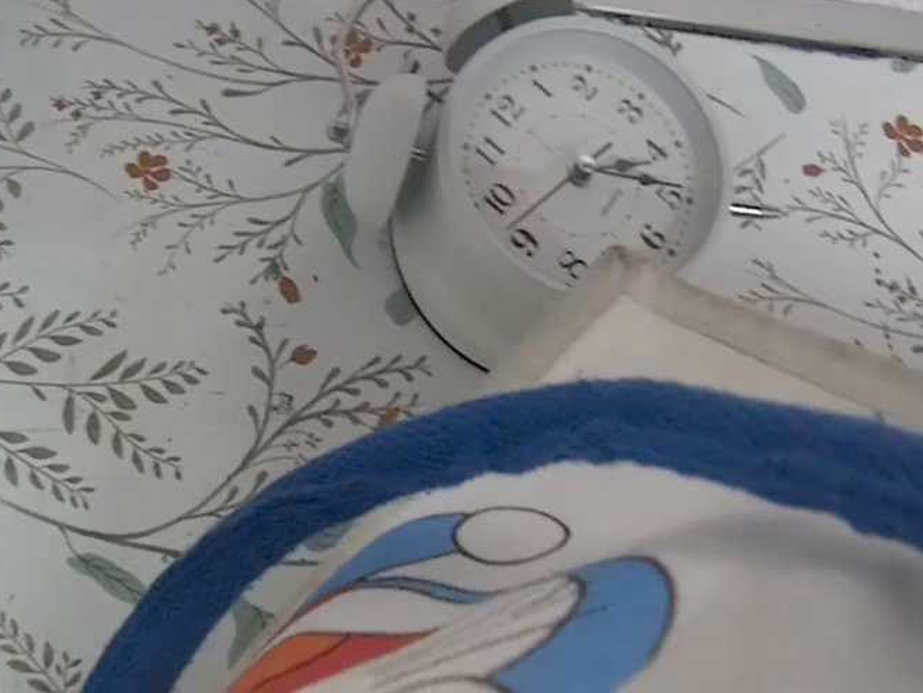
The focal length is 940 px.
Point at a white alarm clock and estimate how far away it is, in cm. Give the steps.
Location: (560, 163)
Opposite edges: (400, 274), (660, 53)
Span in the image = √((660 − 400)² + (274 − 53)²) = 341 px
Real span ≈ 11.4 cm
Depth = focal length × real span ÷ span in the image = 940 × 11.4 ÷ 341 = 31.4 cm
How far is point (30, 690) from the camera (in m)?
0.294
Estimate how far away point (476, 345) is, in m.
0.324
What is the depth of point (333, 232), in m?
0.348
